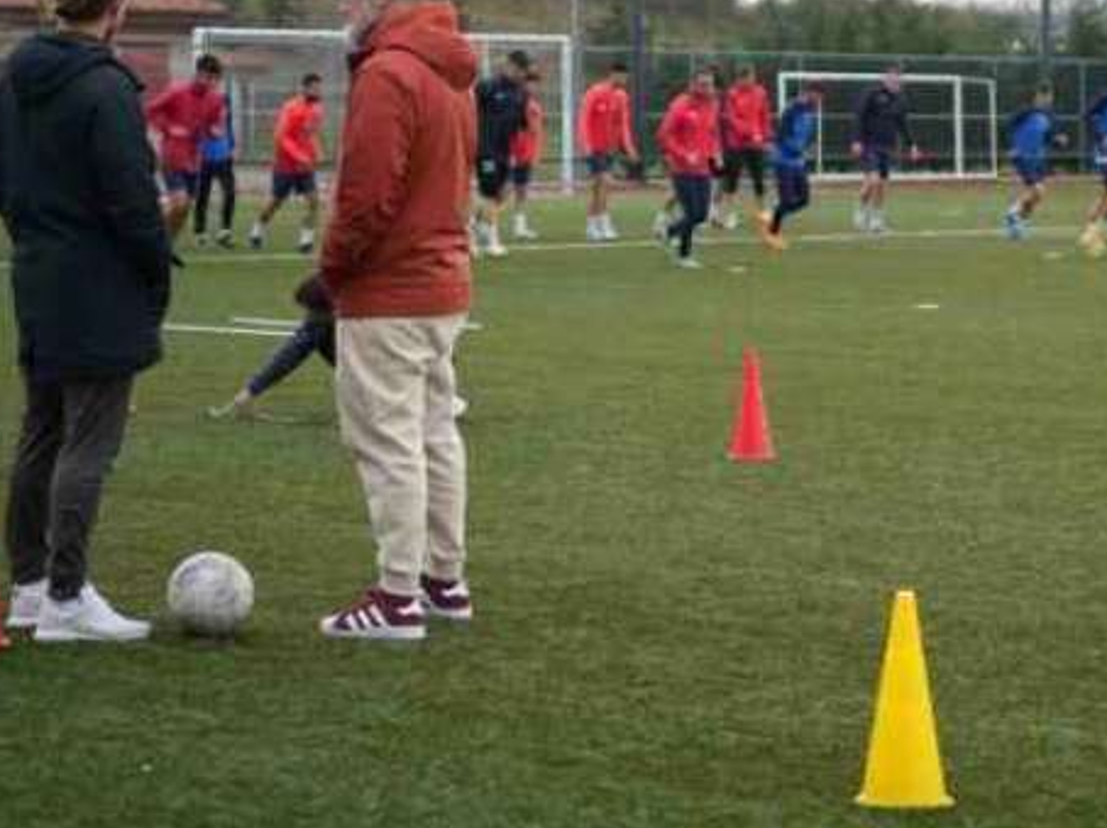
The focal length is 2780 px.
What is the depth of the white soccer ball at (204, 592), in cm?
846.9
